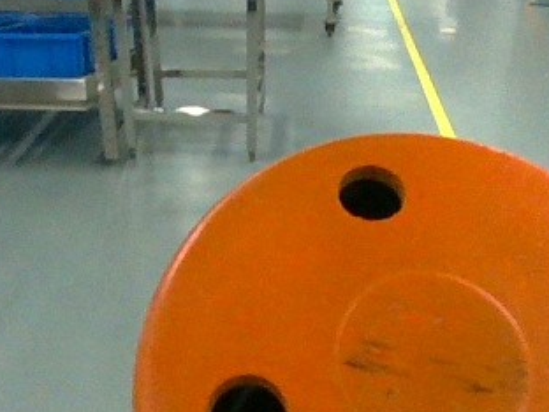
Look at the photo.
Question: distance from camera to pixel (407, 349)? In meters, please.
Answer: 0.080

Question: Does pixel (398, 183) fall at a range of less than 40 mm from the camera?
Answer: Nope.

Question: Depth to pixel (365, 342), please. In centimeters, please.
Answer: 8.1

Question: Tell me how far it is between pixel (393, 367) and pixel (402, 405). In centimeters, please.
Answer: 0.4

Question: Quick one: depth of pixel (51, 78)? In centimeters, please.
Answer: 242.9

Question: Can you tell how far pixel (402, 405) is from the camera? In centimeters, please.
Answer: 7.7

